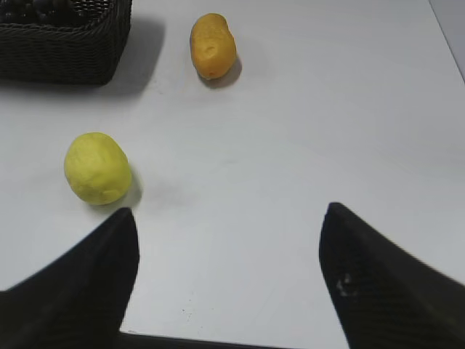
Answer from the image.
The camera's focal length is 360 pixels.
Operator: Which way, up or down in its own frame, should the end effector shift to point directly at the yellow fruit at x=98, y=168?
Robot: Down
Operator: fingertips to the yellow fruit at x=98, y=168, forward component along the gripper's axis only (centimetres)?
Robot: ~22.5 cm
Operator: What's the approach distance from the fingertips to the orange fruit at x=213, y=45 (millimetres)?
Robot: ~406 mm
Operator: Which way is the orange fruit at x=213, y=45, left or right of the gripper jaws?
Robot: Left
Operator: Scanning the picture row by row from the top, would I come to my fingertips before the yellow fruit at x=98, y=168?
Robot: No
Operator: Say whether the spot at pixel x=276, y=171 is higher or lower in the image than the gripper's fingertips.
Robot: Higher
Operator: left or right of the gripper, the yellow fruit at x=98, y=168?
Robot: Left
